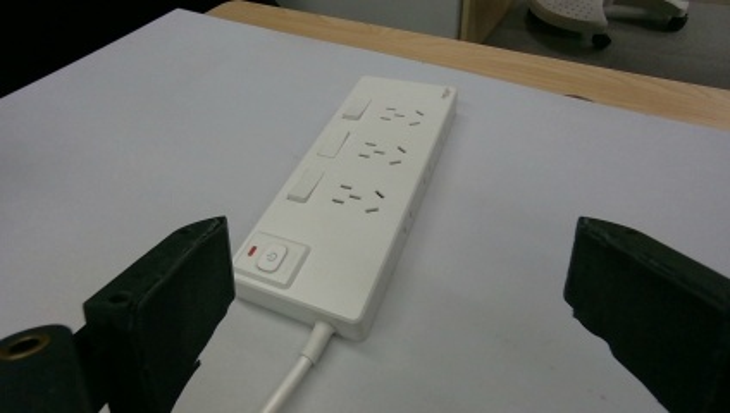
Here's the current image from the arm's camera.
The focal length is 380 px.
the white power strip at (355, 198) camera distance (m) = 0.238
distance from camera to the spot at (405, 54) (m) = 0.442
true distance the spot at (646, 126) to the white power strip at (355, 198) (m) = 0.242
